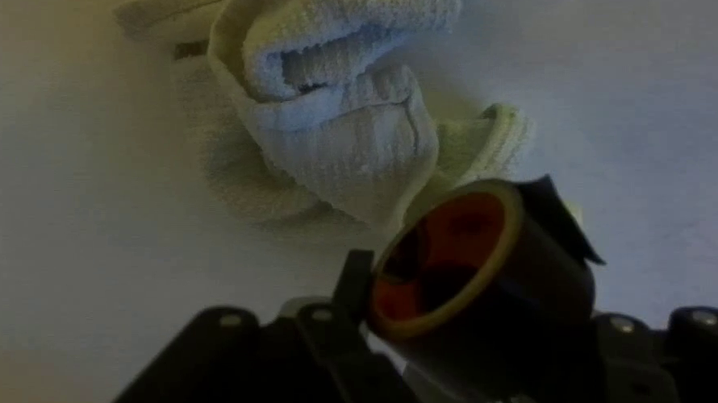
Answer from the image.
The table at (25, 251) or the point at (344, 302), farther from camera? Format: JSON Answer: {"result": "table at (25, 251)"}
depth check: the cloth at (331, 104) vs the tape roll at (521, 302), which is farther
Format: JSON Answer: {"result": "cloth"}
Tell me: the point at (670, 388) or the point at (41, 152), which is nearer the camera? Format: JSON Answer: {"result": "point at (670, 388)"}
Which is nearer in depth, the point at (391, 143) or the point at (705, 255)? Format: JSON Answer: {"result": "point at (391, 143)"}
